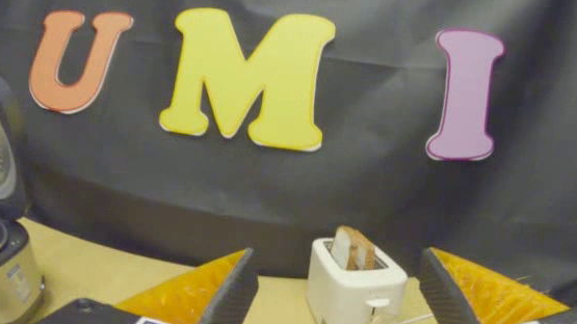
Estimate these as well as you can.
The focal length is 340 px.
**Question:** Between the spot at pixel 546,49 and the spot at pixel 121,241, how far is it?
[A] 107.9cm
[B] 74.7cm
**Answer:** [A]

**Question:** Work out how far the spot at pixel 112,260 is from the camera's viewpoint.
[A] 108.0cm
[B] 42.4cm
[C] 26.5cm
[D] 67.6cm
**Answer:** [D]

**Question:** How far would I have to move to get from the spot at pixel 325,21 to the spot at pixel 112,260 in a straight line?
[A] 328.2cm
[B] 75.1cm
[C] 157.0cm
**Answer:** [B]

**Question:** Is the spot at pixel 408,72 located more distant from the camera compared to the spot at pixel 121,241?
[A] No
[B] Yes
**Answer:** [A]

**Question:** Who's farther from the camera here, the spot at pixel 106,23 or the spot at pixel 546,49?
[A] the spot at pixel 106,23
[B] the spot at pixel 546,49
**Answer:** [A]

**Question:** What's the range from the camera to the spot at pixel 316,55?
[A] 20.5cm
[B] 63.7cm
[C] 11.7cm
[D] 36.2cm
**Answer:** [B]

